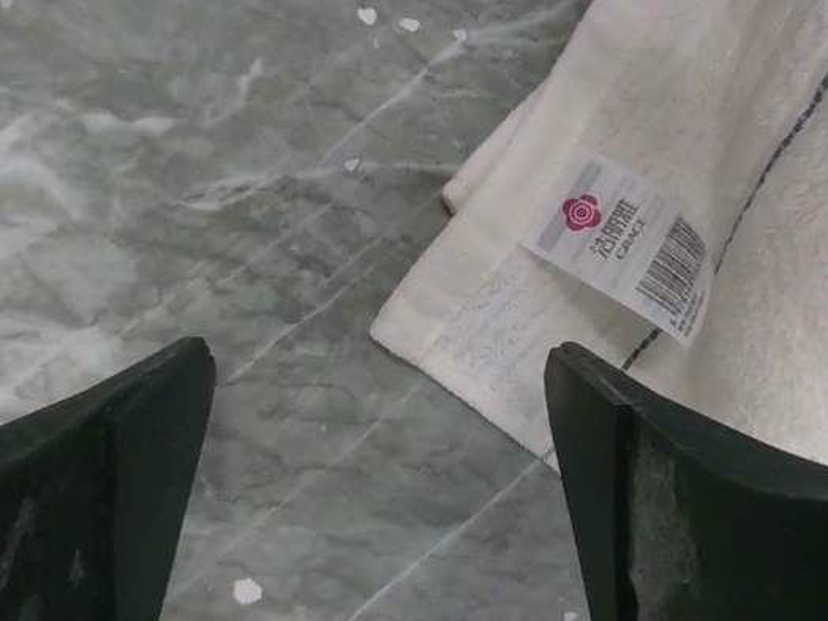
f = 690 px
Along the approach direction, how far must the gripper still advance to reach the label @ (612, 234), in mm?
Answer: ~35mm.
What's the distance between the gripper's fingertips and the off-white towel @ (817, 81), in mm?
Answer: ~106mm.
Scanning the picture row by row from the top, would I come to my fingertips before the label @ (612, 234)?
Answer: No.
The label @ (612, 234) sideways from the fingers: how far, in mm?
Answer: Right: 57mm.
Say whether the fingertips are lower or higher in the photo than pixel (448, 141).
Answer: Lower.
